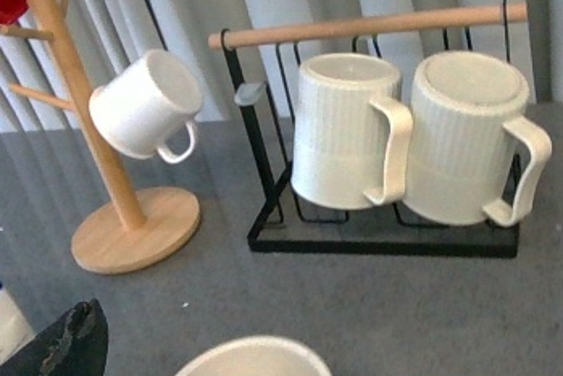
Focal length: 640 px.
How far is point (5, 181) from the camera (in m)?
0.823
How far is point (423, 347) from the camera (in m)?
0.440
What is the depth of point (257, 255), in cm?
57.4
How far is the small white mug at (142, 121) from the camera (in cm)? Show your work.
Real size ≈ 9.2 cm
Opposite edges: (112, 144), (197, 83)
Apparent size = sqrt((197 - 112)^2 + (144 - 83)^2) = 105 px
Distance = focal length * real size / apparent size = 640 * 9.2 / 105 = 56.1 cm
